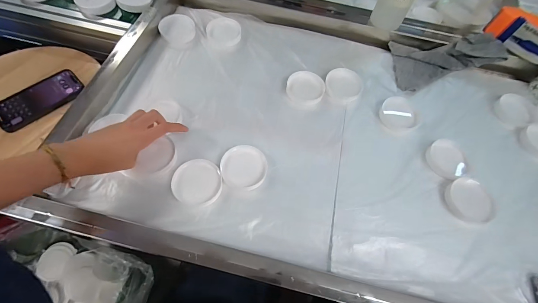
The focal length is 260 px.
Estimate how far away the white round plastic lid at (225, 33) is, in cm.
59.7
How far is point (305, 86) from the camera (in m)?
0.520
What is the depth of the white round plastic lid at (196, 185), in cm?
41.8
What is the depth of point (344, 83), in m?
0.536
